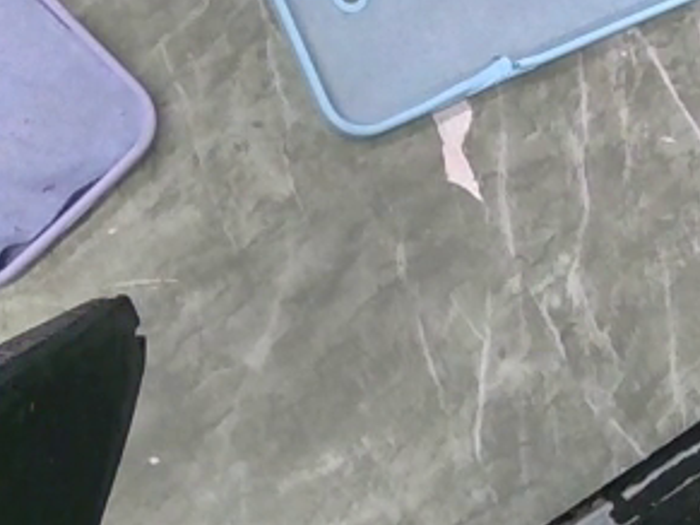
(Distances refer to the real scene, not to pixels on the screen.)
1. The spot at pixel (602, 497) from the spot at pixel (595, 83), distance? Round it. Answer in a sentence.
distance from the spot at pixel (602, 497) to the spot at pixel (595, 83) is roughly 14 cm
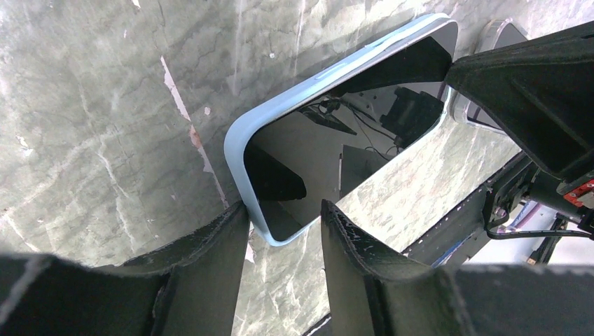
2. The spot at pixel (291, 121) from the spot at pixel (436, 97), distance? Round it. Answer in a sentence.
distance from the spot at pixel (291, 121) to the spot at pixel (436, 97) is roughly 11 cm
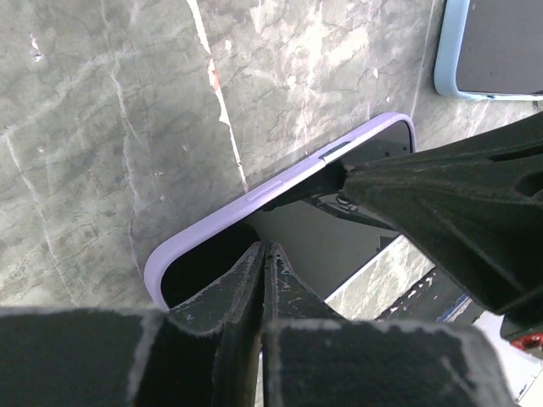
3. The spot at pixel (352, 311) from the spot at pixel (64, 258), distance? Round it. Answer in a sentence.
distance from the spot at pixel (352, 311) to the spot at pixel (64, 258) is roughly 17 cm
